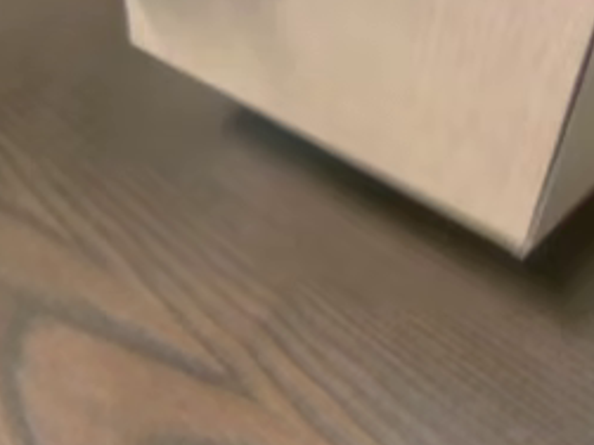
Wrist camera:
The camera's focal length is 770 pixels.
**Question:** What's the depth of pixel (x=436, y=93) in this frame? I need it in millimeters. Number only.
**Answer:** 238

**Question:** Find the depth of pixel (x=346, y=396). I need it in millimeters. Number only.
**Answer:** 270

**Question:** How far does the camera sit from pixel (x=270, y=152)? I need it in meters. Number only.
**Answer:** 0.376

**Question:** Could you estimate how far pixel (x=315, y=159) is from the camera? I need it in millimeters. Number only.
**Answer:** 371

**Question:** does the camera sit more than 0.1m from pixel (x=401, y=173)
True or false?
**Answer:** True.

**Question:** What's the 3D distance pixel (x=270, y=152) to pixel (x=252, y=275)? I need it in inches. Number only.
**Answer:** 3.3

